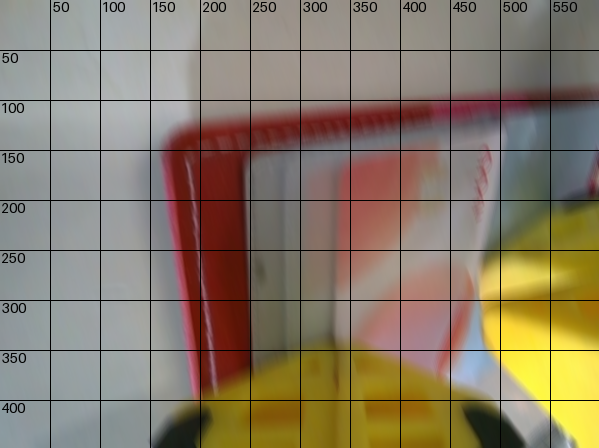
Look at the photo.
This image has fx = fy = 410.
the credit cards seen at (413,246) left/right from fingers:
Right 18 millimetres.
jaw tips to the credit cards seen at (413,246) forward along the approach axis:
15 millimetres.
